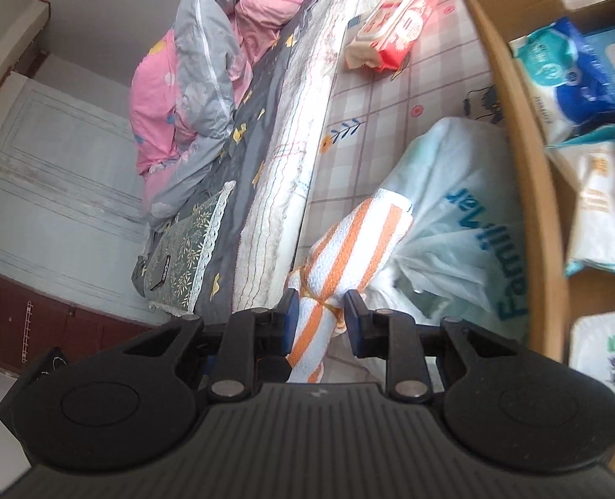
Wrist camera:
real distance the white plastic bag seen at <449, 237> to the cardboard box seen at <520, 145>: 7 centimetres
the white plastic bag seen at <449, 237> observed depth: 19 centimetres
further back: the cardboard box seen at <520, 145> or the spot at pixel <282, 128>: the spot at pixel <282, 128>
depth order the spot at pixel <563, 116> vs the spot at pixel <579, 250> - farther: the spot at pixel <563, 116>
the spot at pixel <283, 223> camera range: 47 centimetres
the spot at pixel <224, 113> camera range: 88 centimetres
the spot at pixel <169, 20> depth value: 184 centimetres
